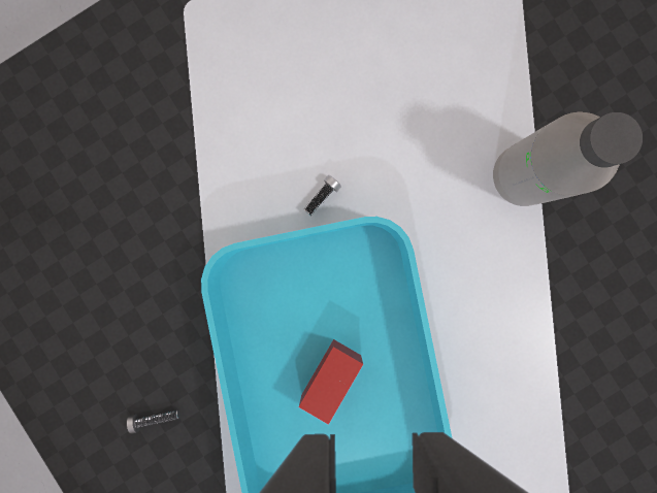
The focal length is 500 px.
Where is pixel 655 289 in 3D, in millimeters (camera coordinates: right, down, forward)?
(280, 37, 431)

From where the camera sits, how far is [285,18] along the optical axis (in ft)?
1.433

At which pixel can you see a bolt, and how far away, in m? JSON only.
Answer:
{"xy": [323, 194], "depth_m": 0.424}

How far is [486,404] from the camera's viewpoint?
1.415ft

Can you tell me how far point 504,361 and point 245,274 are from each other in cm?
23.4

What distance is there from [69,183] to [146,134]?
8.0 centimetres

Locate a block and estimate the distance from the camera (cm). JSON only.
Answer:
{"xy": [331, 382], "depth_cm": 39.6}

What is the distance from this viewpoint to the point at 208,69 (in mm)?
437

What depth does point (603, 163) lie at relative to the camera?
0.295 m

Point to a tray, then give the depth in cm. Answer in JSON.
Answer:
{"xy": [293, 331], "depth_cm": 43.1}

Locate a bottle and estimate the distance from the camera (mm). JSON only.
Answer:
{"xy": [566, 158], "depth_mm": 317}

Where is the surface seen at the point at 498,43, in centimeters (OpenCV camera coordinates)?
(14.7, -17.5, 43.4)

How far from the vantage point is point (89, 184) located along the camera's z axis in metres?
0.438

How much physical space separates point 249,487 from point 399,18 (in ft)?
1.339

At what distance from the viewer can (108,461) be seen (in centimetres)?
43.6

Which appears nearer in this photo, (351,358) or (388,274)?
(351,358)

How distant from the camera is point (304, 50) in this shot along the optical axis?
0.436 metres

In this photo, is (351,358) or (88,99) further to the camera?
(88,99)

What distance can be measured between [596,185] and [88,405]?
437 millimetres

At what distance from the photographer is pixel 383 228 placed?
429mm
